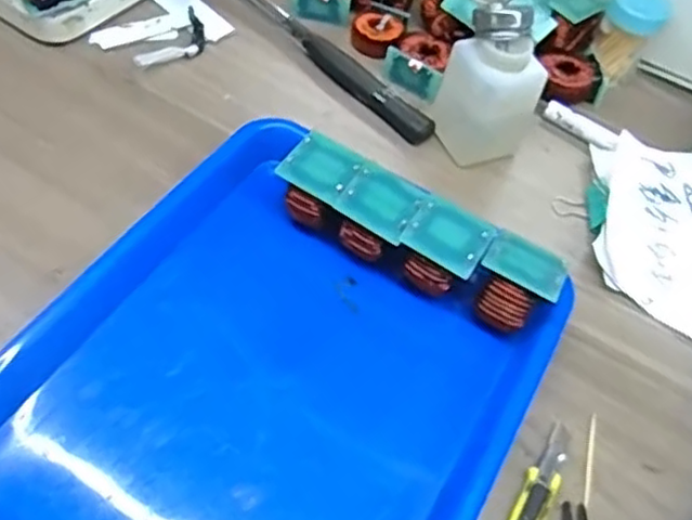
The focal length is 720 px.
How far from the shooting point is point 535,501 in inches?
15.33

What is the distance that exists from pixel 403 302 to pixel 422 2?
29.8 centimetres

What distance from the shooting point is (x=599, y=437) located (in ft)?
1.404

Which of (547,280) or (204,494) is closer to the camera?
(204,494)

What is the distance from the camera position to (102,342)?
41.3 centimetres

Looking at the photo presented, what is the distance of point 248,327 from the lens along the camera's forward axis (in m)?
0.437

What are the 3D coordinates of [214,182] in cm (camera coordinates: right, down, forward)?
(-8.8, -5.2, 47.7)

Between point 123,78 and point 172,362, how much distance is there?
0.257m

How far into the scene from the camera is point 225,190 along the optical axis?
483 millimetres

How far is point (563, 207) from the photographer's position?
1.763 ft

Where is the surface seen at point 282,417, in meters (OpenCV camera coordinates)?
(-0.036, 0.088, 0.405)

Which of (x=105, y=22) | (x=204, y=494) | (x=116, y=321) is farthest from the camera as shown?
(x=105, y=22)

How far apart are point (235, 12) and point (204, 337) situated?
33.3 centimetres

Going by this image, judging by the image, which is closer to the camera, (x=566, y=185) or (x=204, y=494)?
(x=204, y=494)

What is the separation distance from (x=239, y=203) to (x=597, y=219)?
25.6cm

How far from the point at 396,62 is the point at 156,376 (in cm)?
32.5

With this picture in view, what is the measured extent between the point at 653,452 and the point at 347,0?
0.425 metres

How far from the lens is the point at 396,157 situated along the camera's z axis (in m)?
0.543

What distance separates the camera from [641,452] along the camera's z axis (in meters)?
0.425

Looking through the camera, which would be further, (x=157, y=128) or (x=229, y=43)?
(x=229, y=43)

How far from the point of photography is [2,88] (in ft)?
1.750

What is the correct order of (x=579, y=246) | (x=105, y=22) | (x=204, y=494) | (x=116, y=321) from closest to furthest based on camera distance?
1. (x=204, y=494)
2. (x=116, y=321)
3. (x=579, y=246)
4. (x=105, y=22)

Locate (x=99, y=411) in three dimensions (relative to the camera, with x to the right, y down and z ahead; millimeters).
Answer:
(-135, 82, 390)
